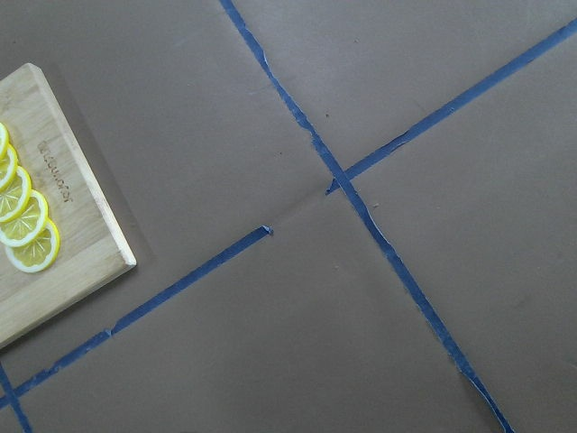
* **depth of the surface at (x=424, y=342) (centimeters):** 36
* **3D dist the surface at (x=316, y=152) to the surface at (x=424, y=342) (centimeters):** 19
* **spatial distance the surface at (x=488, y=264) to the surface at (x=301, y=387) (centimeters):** 19
